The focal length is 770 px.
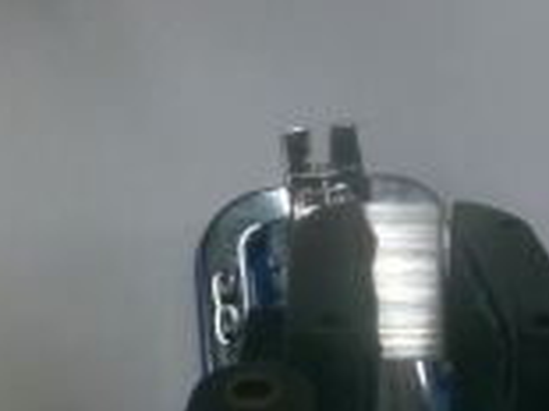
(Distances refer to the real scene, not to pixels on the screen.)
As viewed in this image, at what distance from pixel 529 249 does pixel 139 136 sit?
13.2 centimetres

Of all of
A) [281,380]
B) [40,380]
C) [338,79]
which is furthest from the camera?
[338,79]

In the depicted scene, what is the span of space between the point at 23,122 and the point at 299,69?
73 millimetres

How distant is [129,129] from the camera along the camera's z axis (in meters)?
0.201

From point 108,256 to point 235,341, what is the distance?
0.167ft

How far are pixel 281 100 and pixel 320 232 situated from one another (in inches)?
4.48

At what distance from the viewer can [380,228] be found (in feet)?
0.310

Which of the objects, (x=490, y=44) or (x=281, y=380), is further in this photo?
(x=490, y=44)

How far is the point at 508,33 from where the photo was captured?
20.8 centimetres

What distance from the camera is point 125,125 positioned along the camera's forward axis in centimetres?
20.2

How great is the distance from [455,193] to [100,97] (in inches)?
3.76

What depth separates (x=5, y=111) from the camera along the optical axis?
0.207 meters

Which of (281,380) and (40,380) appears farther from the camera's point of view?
(40,380)

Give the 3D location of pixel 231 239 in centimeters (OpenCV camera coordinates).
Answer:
(-0.8, 0.7, 16.3)

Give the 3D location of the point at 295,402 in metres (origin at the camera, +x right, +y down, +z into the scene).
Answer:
(0.002, 0.017, 0.067)

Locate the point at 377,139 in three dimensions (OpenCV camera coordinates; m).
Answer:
(0.026, -0.017, 0.193)

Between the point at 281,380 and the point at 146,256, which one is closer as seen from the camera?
the point at 281,380

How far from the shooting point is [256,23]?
0.217m

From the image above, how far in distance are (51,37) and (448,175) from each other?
0.383ft

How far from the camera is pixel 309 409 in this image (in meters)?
0.066

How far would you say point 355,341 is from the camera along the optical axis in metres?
0.074

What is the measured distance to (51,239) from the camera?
18.5 centimetres

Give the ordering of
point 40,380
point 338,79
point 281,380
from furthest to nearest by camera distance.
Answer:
point 338,79
point 40,380
point 281,380
